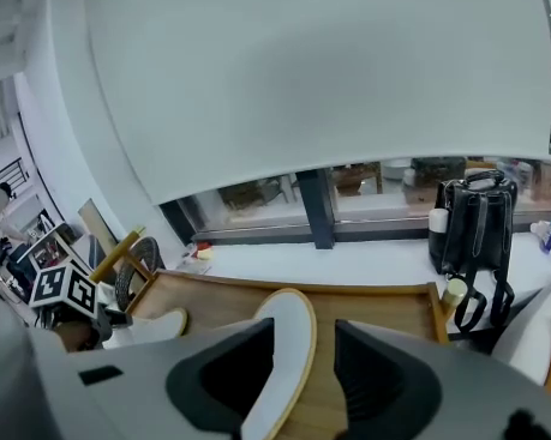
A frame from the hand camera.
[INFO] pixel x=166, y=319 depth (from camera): 0.328 meters
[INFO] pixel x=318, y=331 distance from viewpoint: 0.212 meters
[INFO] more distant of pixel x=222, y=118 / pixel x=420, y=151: pixel x=222, y=118
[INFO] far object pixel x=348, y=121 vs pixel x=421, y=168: pixel x=421, y=168
